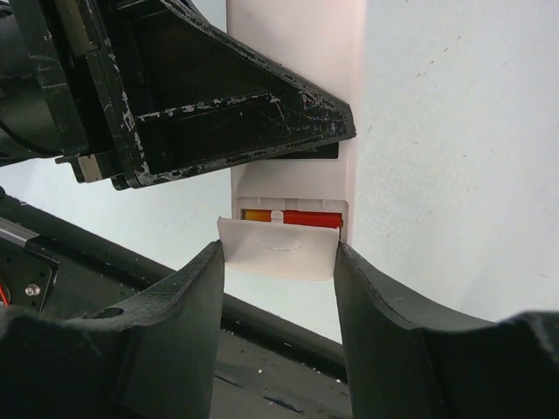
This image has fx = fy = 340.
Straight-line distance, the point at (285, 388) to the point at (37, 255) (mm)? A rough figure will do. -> 316
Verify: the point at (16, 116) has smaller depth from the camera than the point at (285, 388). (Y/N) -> Y.
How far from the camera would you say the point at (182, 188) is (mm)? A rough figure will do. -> 354
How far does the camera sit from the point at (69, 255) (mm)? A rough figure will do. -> 378
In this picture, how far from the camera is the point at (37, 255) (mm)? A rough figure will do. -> 374
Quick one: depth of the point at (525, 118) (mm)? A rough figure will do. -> 314
